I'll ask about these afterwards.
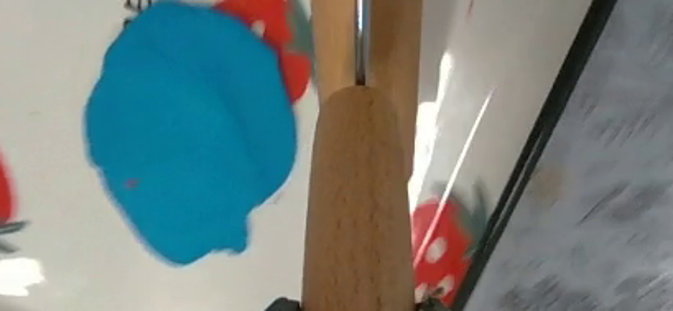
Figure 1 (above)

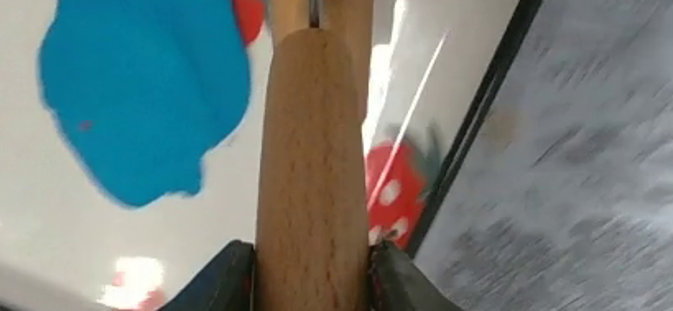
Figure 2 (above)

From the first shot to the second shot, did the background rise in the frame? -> yes
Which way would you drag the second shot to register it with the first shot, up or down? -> down
